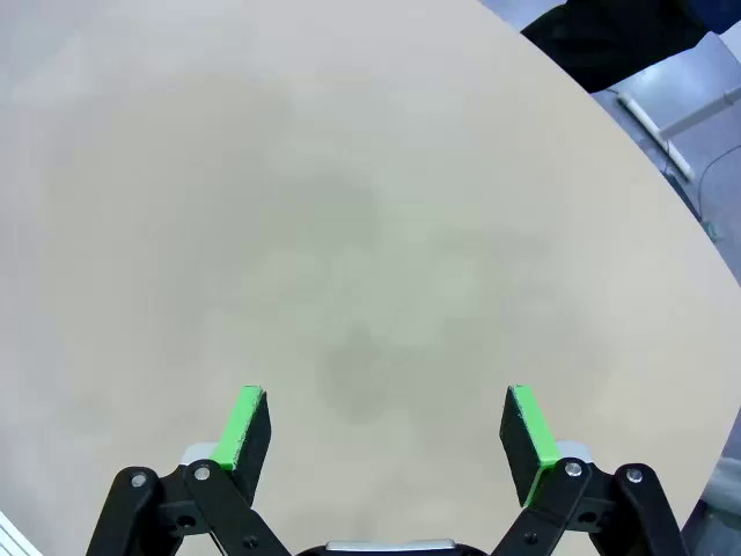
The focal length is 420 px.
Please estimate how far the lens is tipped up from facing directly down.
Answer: 13 degrees
